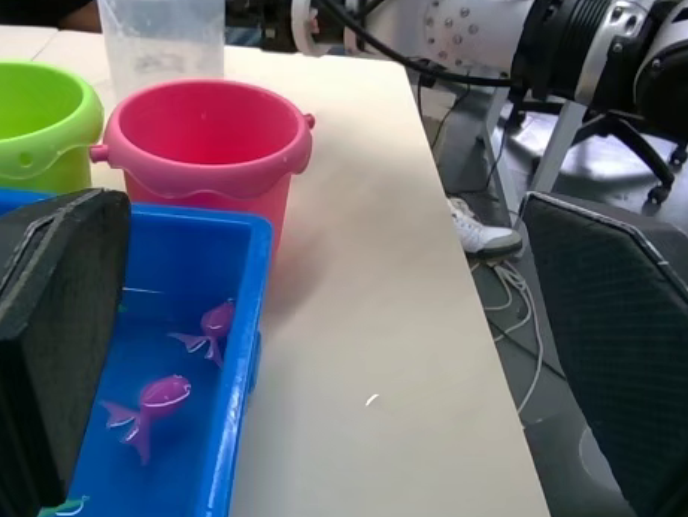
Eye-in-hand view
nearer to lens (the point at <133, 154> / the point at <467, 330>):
point at <133, 154>
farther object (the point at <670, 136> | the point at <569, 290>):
point at <670, 136>
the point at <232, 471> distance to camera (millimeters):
173
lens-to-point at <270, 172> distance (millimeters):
295
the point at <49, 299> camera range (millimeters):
61
